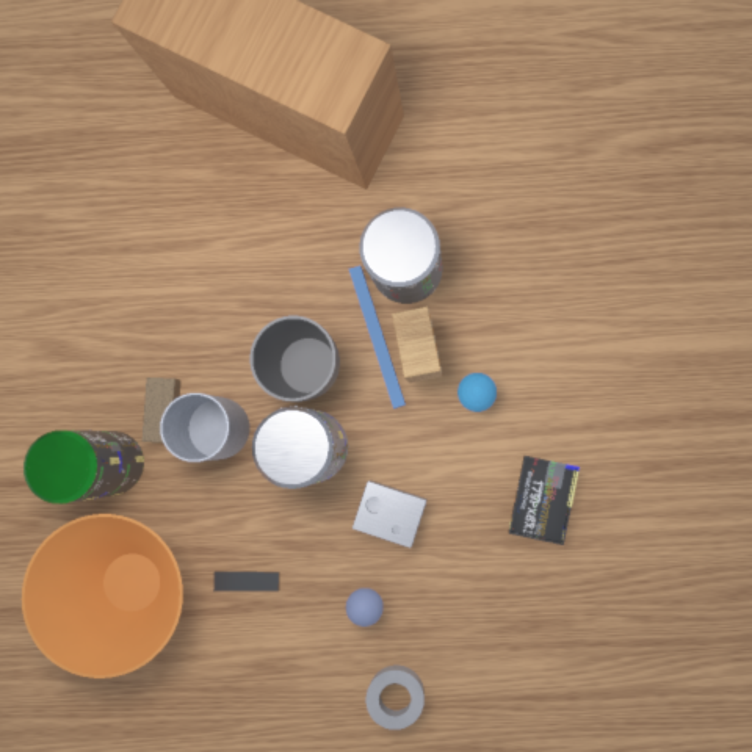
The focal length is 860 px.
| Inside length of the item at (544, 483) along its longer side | 7.6 centimeters |
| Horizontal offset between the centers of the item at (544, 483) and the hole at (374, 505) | 17.1 centimeters |
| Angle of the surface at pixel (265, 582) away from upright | 90° |
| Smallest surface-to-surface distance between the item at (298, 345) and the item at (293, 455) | 0.6 centimeters |
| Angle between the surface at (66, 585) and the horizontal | 57° |
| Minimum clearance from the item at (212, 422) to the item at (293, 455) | 3.0 centimeters |
